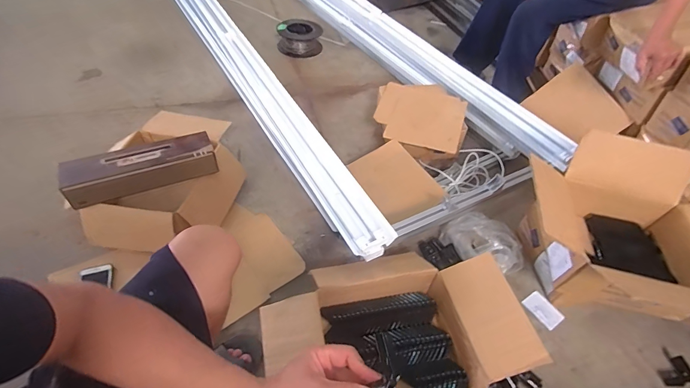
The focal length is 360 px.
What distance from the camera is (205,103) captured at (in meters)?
1.533

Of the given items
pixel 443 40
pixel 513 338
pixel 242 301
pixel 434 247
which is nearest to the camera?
pixel 513 338

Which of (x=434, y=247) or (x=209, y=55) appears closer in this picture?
(x=434, y=247)

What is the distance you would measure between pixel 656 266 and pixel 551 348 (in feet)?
1.207

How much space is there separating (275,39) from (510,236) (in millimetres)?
1535

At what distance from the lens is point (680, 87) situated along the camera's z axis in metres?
1.063

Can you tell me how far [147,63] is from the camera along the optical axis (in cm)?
176.1

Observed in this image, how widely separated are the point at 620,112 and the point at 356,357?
1339 millimetres

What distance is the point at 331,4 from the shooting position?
6.828ft

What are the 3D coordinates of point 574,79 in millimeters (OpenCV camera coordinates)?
(856, -425, 1324)

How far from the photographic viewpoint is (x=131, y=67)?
1.743 meters

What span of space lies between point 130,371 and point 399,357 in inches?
23.59

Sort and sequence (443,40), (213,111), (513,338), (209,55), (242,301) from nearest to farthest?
(513,338) → (242,301) → (213,111) → (209,55) → (443,40)

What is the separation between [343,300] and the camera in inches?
35.55

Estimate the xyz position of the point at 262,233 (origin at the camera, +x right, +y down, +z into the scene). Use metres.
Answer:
(-0.253, 0.120, 1.090)

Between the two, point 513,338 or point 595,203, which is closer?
point 513,338

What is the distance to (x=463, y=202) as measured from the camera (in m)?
1.032

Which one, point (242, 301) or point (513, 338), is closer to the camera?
point (513, 338)

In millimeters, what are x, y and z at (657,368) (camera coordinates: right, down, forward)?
(783, 437, 891)

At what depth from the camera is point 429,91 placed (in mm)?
1348

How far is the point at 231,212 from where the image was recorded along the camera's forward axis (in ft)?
3.840

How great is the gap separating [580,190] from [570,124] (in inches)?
19.29

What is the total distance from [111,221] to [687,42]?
6.133 ft
